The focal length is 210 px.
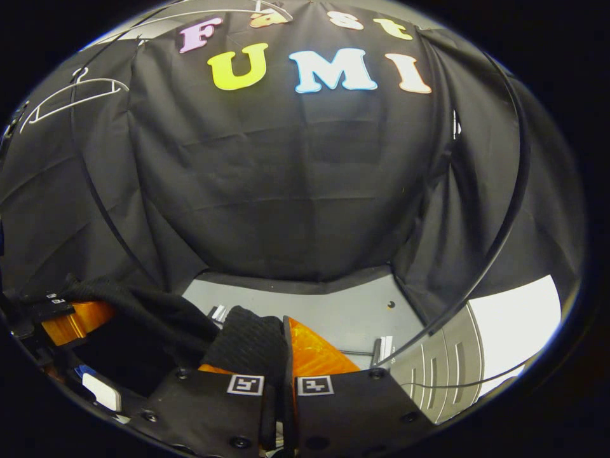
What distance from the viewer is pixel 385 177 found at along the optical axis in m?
0.802

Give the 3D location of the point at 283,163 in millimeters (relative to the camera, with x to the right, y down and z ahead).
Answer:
(-81, -301, 787)

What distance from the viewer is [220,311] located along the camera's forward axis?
0.949m

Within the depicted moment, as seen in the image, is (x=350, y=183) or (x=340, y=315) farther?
(x=340, y=315)

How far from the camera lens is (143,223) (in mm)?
819

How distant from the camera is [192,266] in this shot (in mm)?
1076

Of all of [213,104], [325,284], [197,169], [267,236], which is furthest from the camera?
[325,284]

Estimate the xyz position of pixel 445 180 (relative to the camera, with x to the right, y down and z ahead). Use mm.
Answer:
(694, -265, 796)

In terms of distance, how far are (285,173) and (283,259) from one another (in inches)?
19.42

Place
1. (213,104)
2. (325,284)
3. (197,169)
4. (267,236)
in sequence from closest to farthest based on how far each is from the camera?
(213,104)
(197,169)
(267,236)
(325,284)

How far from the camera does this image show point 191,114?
0.658 m

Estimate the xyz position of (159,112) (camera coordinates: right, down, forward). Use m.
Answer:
(-0.654, -0.635, 0.614)

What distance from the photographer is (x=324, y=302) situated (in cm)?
105.2

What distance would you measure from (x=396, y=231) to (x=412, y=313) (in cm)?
53.9

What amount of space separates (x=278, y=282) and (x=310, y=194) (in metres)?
0.623

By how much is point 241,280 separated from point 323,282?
48.4cm

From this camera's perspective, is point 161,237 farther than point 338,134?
Yes

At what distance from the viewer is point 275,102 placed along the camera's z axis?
0.664m

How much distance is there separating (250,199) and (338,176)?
1.305 feet

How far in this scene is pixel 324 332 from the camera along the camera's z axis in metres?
0.898

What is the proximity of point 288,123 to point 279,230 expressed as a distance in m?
0.538

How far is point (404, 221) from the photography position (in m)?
0.977

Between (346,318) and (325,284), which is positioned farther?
(325,284)
